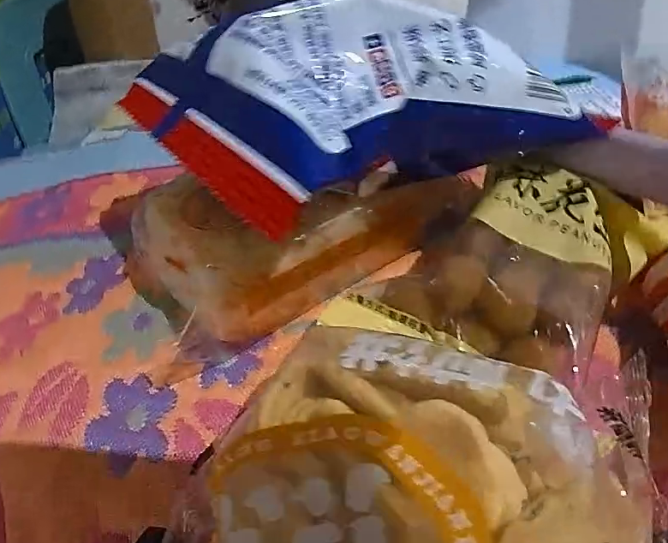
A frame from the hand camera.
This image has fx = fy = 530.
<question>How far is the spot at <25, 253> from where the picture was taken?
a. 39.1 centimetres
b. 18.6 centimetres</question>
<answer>b</answer>
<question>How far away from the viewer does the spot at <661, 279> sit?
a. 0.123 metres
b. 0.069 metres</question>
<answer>a</answer>
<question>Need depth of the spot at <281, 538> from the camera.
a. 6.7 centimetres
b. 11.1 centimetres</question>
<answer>a</answer>
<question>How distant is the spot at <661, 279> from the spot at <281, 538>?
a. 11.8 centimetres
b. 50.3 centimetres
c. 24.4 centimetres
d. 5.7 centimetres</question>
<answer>a</answer>
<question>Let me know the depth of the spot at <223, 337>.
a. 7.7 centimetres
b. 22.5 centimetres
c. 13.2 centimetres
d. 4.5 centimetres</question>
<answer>c</answer>
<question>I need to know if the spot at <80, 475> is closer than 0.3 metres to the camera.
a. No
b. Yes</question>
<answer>b</answer>
